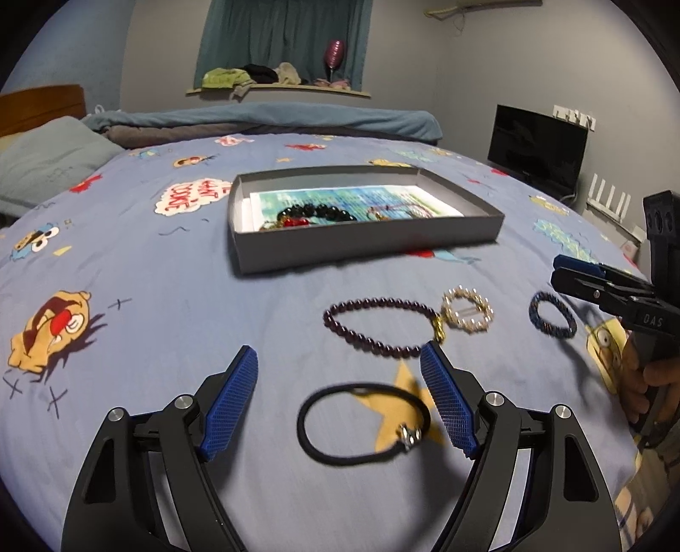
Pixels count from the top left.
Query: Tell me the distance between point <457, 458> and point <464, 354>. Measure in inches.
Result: approximately 2.5 inches
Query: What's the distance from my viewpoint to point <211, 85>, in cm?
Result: approximately 145.9 centimeters
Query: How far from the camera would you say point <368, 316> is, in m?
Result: approximately 0.165 meters
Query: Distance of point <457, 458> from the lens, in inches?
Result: approximately 3.7 inches
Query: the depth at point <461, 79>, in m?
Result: approximately 1.635 meters
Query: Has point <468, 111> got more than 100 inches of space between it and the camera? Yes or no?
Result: no
